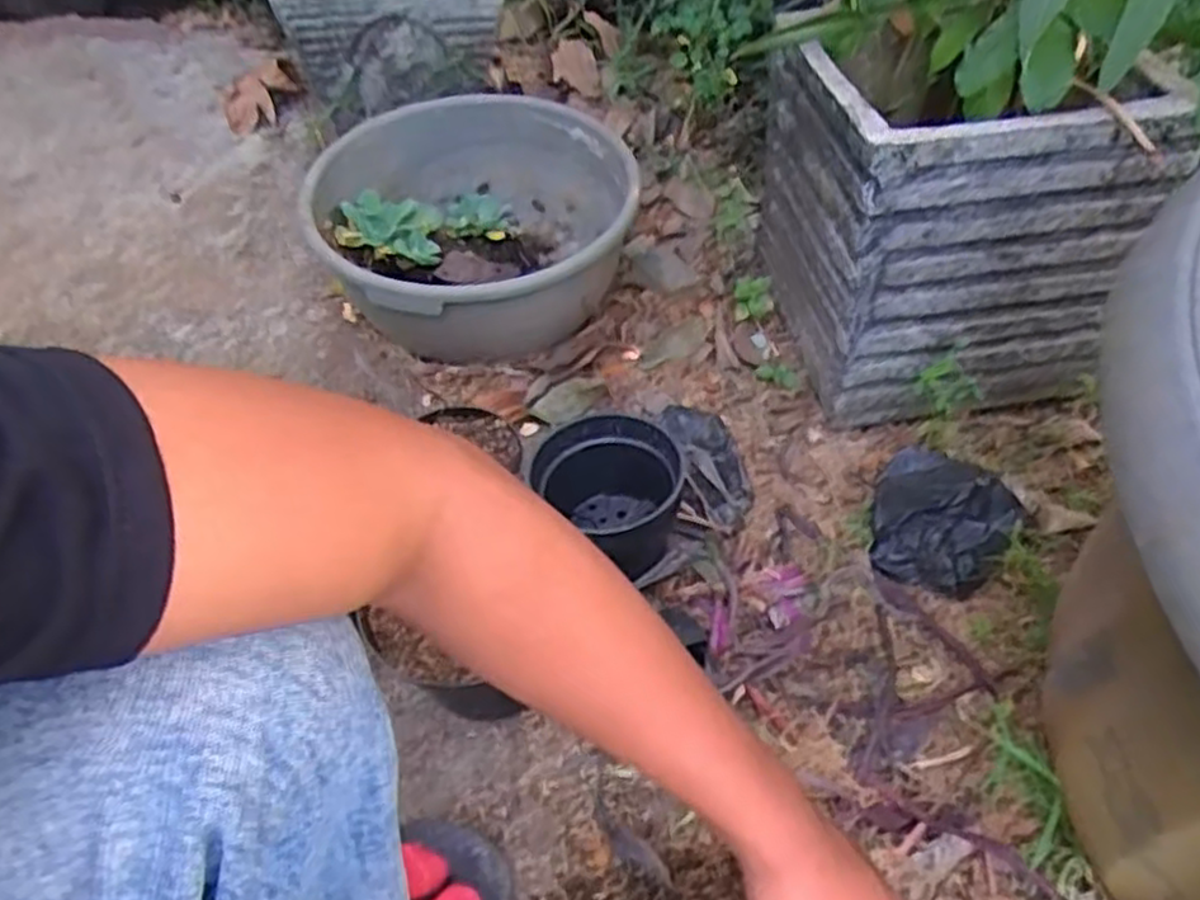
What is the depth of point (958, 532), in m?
0.820
